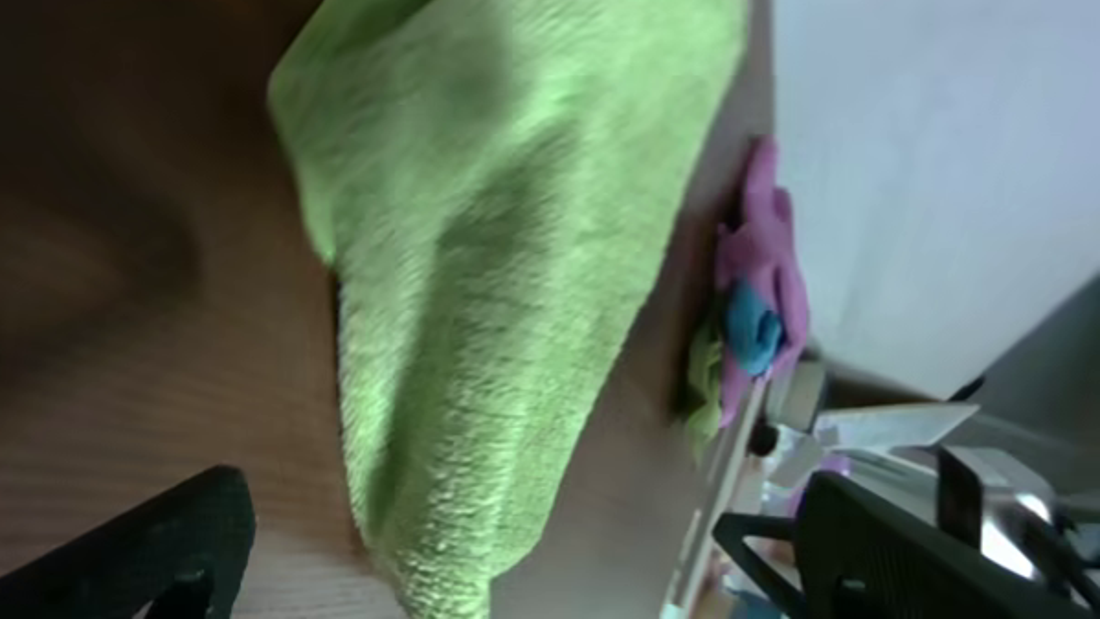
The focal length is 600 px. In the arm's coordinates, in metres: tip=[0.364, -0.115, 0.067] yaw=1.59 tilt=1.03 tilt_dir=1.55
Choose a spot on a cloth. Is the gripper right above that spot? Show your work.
Cloth: at (498, 87)
Spot straight below the gripper: (202, 350)
Error right in the picture ≈ 0.077 m
Error up in the picture ≈ 0.049 m
Picture right, in the arm's axes = (cos(yaw), sin(yaw)) = (cos(1.59), sin(1.59)) = (-0.019, 1.000)
Picture up, in the arm's axes = (-sin(yaw), cos(yaw)) = (-1.000, -0.019)
Move = error right · picture right + error up · picture up = 0.077 · (-0.019, 1.000) + 0.049 · (-1.000, -0.019) = (-0.050, 0.076) m
New position = tip + move = (0.364, -0.115) + (-0.050, 0.076) = (0.314, -0.039) m
Length of the move = √((-0.050)² + 0.076²) = 0.091 m
Lined up (within 0.02 m)? 0.091 ≥ 0.02, so no
